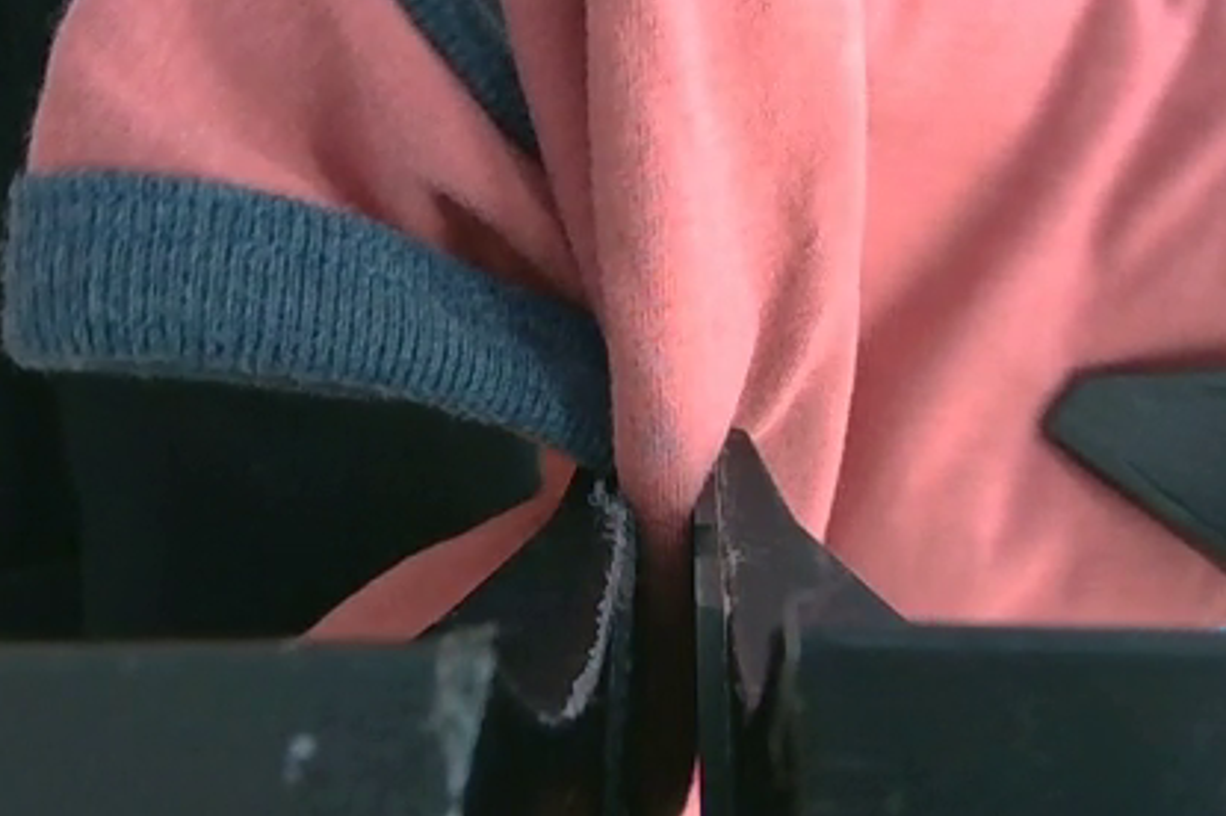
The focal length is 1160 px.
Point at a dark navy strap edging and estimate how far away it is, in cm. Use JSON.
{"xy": [140, 273], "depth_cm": 10.9}
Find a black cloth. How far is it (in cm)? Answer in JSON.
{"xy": [93, 504], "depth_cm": 19.9}
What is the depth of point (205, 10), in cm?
12.1
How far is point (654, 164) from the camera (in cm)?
11.7
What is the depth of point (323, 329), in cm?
11.4
